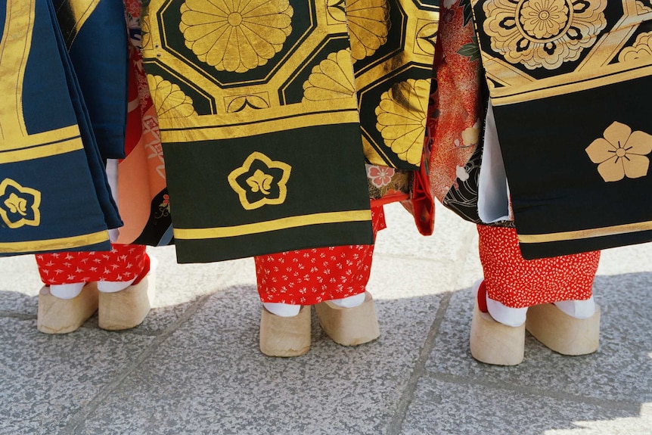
the white tabi sock seen at (578, 307) z distance from camera - 1.6 m
the light wood grain sandal seen at (494, 336) width, estimated - 0.1 m
estimated depth of the light wood grain sandal seen at (494, 336) - 1.6 m
